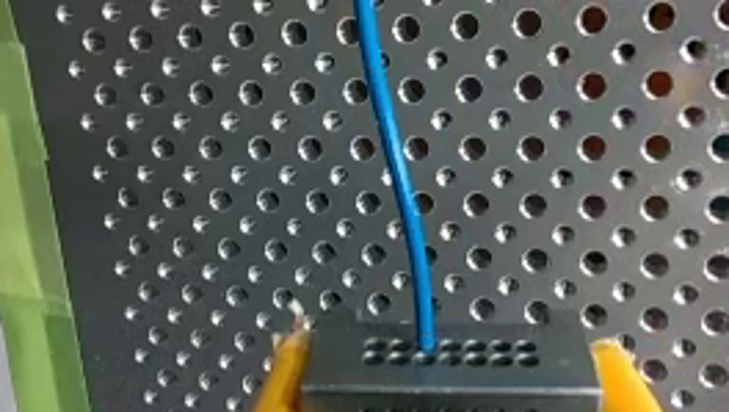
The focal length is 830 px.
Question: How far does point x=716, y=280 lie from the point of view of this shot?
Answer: 26.6 centimetres

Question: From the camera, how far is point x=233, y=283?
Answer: 33.5 centimetres

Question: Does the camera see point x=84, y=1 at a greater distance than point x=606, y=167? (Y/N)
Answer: Y

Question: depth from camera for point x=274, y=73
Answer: 29.8 centimetres

